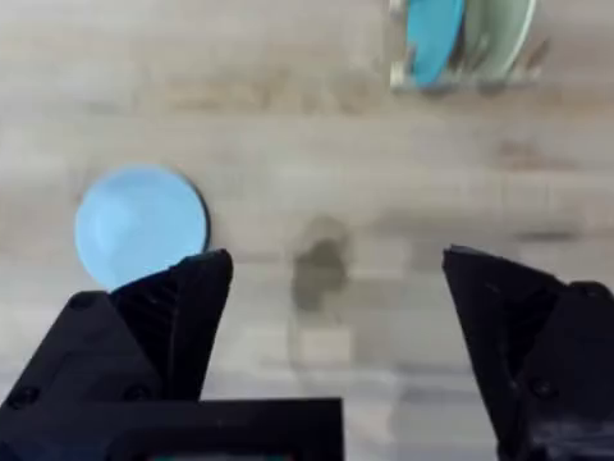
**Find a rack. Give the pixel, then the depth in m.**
column 463, row 80, 0.389 m

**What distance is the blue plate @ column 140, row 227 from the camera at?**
About 0.416 m.

